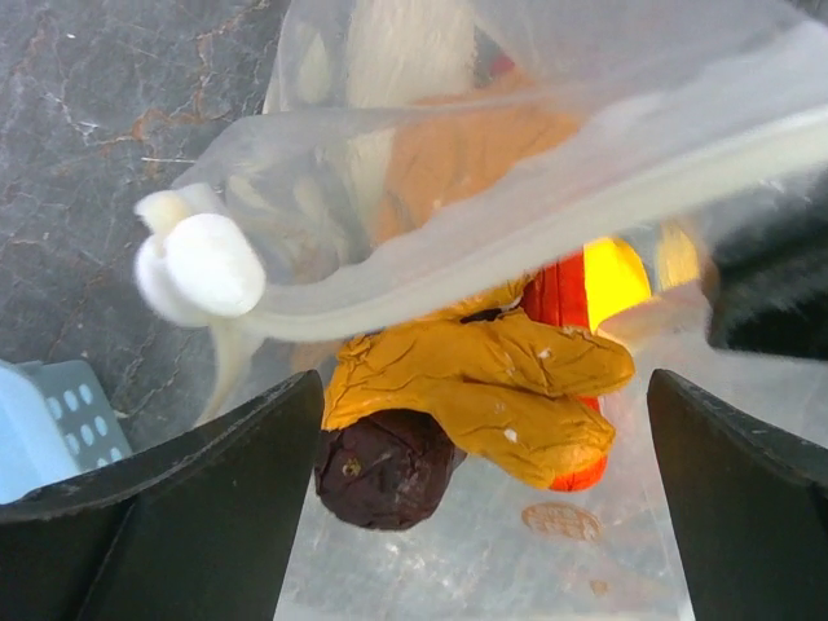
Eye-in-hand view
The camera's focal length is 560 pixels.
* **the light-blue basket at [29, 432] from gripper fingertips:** 144 millimetres
